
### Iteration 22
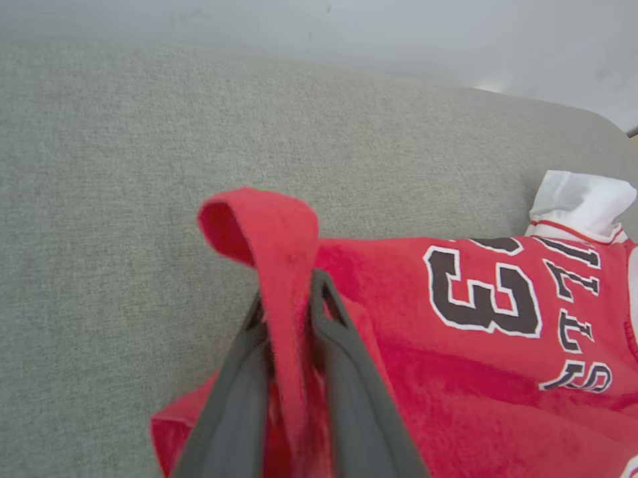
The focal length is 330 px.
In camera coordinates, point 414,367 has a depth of 6.4 inches.
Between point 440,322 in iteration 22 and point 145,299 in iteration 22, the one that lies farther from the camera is point 440,322 in iteration 22.

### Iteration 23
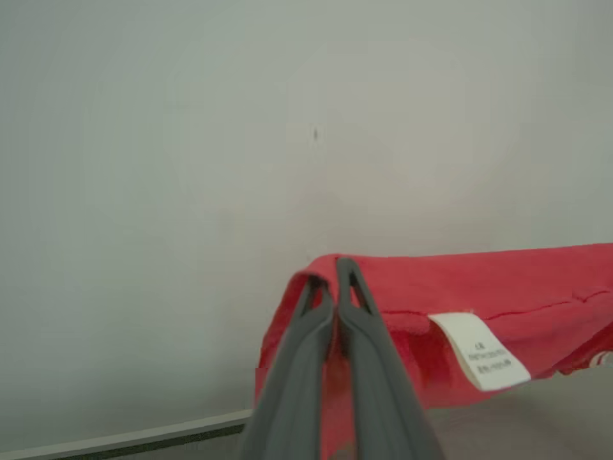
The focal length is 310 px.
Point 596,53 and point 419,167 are 9.4 inches apart.
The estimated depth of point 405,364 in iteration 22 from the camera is 6.4 inches.
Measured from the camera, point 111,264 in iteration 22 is 5.5 inches away.
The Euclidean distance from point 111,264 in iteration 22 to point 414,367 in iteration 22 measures 5.9 inches.
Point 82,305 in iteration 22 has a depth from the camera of 5.1 inches.
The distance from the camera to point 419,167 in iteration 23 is 13.9 inches.
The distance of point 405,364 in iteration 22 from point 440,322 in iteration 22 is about 1.1 inches.
